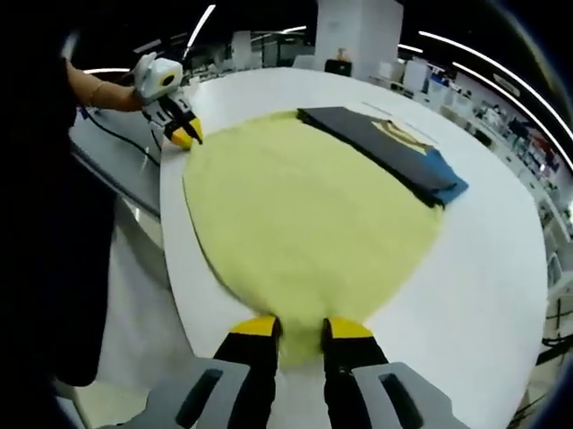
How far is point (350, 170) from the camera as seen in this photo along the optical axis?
22.0 cm

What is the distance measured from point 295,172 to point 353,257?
4.68 inches

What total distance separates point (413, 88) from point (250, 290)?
2676mm

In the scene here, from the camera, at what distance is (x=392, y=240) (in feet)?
0.52

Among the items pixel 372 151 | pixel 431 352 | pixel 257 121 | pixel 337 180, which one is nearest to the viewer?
pixel 431 352

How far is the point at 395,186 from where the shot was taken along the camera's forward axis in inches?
8.13

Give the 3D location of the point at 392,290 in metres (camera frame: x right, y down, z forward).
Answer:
(0.075, 0.047, 0.130)

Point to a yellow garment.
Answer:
(304,214)

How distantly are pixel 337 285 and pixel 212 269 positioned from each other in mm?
98

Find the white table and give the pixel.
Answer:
(501, 268)

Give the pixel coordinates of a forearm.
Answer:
[98,89]

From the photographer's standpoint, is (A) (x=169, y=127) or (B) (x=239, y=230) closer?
(B) (x=239, y=230)

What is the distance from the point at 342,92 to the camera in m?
0.56

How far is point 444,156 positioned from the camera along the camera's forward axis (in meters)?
0.29

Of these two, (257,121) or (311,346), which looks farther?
(257,121)

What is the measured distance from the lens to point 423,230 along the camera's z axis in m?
0.17

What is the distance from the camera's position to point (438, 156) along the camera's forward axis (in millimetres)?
273

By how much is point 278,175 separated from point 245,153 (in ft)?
0.24

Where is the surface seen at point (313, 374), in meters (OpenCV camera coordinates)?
(0.011, 0.091, 0.095)

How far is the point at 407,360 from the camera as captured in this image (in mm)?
95
